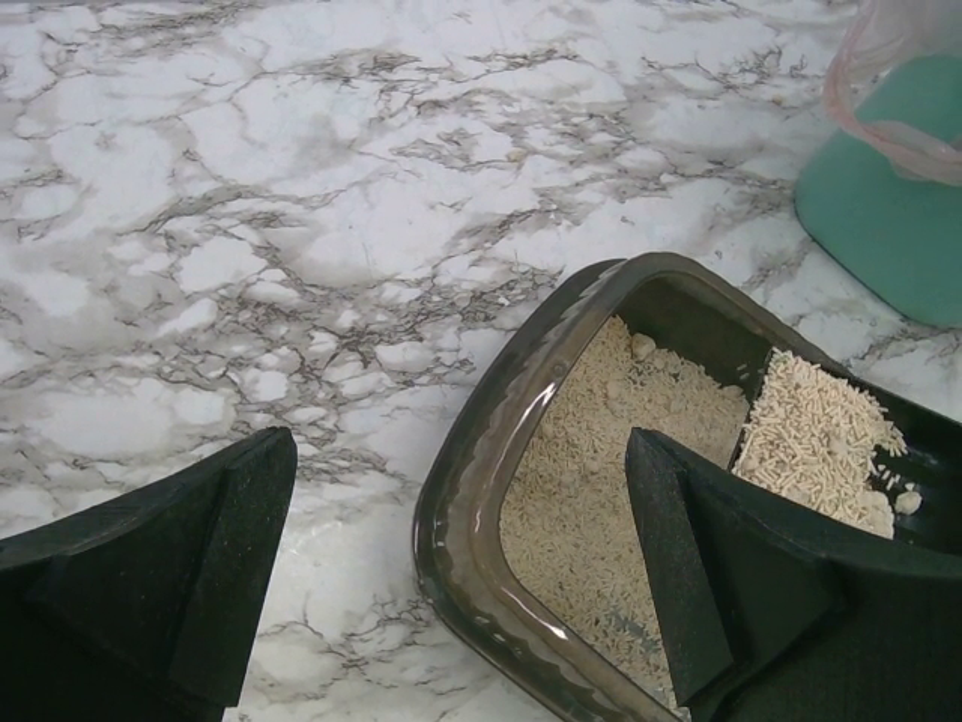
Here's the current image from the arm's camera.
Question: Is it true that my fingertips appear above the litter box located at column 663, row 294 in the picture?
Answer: no

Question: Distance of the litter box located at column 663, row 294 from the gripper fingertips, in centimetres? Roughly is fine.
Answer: 26 centimeters

